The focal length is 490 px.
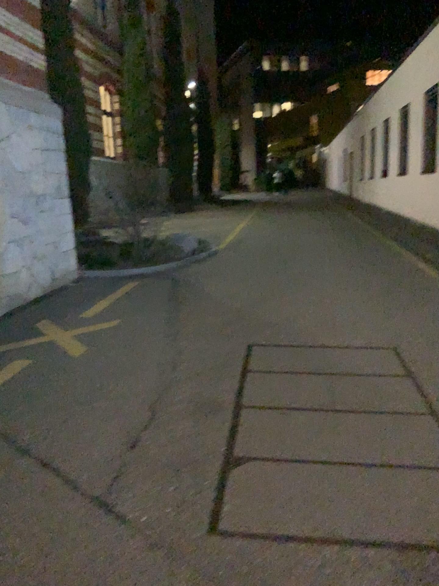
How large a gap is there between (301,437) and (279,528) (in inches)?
29.0

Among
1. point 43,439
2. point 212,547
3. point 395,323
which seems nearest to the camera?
point 212,547

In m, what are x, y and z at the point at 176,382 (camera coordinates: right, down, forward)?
(-0.29, 0.66, 3.37)

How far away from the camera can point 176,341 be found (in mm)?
4180

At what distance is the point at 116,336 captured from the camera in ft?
14.2

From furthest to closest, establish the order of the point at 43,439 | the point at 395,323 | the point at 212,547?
the point at 395,323
the point at 43,439
the point at 212,547

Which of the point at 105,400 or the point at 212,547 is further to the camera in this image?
the point at 105,400

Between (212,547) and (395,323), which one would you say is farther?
(395,323)

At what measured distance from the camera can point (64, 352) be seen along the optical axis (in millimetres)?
3992

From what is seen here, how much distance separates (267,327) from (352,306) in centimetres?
101

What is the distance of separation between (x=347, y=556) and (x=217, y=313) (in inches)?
125

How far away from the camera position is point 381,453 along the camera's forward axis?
2.47m

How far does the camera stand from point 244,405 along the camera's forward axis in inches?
119

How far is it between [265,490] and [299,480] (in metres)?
0.18

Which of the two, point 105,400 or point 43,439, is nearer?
point 43,439

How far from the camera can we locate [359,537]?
191 centimetres

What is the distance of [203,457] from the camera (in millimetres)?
2475

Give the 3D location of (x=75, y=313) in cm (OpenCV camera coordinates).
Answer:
(-146, 28, 498)

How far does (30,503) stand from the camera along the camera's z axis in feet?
7.05

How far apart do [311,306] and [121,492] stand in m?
3.11

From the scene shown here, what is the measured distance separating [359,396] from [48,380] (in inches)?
83.8

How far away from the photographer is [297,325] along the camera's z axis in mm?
4422

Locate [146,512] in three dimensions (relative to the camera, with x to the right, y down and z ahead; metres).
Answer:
(-0.31, 0.96, 2.08)
